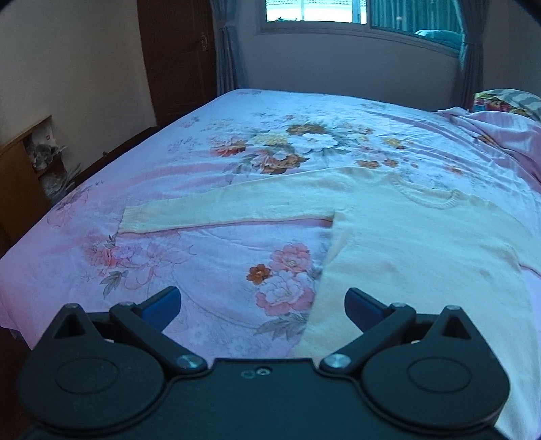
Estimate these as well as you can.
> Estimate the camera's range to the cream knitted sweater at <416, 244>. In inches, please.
About 13.3in.
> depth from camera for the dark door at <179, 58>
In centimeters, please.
Roughly 187.0cm.
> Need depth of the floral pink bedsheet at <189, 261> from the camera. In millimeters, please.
Around 357mm.
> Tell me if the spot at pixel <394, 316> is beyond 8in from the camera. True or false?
false
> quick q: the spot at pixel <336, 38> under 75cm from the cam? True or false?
false
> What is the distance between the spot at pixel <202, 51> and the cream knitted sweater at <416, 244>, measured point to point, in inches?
89.7in or so.
